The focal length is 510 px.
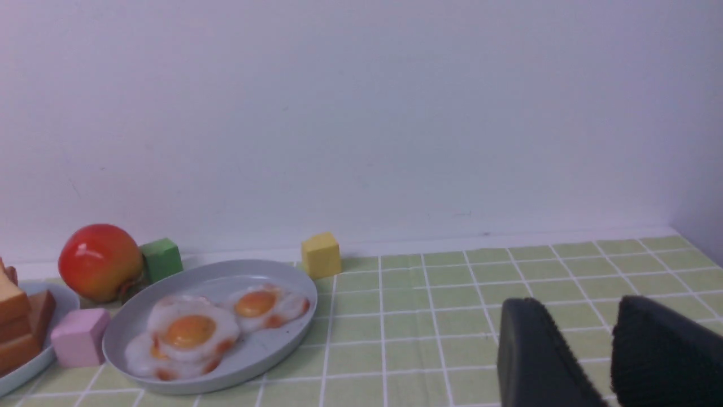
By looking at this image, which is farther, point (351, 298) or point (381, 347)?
point (351, 298)

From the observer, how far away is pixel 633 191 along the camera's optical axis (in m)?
0.594

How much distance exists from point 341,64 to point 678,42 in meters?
0.347

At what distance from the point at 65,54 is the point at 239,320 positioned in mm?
333

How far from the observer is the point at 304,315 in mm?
480

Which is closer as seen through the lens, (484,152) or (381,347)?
(381,347)

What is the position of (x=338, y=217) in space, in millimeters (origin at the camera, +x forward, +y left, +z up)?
(608, 41, -5)

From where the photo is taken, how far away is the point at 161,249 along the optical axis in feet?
1.826

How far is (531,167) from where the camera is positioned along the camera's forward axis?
1.909 ft

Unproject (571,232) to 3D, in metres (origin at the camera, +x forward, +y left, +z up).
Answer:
(0.606, -0.235, -0.023)

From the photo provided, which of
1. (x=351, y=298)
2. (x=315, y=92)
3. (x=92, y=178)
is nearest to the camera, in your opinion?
(x=351, y=298)

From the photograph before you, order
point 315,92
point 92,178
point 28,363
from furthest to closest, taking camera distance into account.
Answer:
1. point 92,178
2. point 315,92
3. point 28,363

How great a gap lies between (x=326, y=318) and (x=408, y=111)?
0.778 ft

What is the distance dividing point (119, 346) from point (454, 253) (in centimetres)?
34.7

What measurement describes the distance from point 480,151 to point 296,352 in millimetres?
298

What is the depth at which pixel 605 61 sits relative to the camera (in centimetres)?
53.6

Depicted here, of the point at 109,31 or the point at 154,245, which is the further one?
the point at 154,245

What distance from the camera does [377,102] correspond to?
0.552m

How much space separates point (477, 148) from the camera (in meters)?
0.573

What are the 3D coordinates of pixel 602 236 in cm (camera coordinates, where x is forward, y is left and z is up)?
(59.3, -26.5, -2.7)

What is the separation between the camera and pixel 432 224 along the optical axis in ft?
2.002

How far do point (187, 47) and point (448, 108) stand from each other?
0.279 m

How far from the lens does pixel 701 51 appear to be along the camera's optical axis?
53.2 cm
